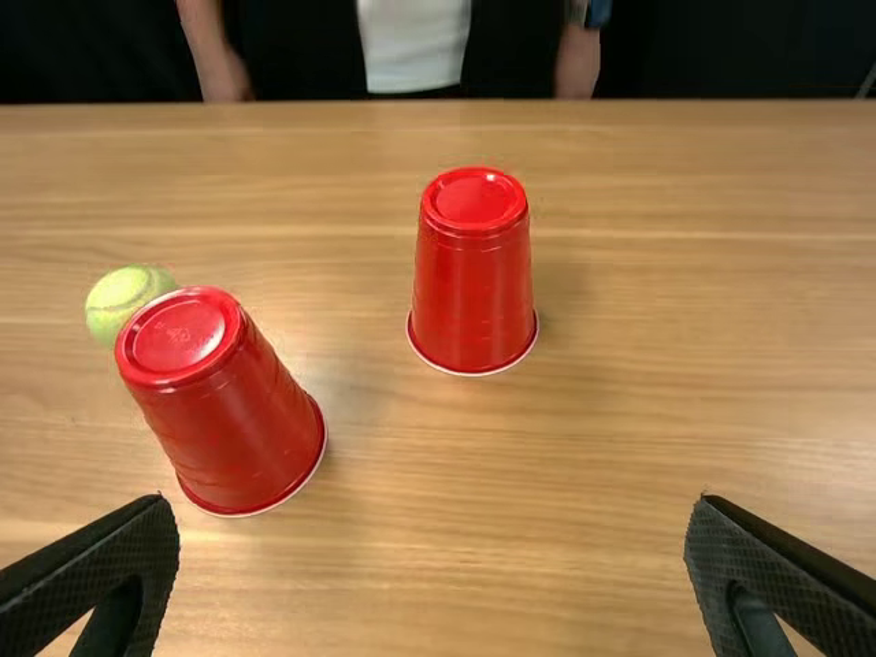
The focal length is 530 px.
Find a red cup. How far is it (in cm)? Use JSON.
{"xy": [238, 427], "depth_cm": 27.0}
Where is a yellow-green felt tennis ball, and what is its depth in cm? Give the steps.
Pixel: (132, 286)
Endpoints: (89, 328), (156, 267)
Apparent size = √((156 − 89)² + (328 − 267)²) = 91 px
True size ≈ 5.9 cm
Distance = focal length × true size / apparent size = 530 × 5.9 / 91 = 34.4 cm
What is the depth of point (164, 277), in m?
0.374
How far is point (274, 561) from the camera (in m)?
0.297
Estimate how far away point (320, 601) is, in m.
0.283
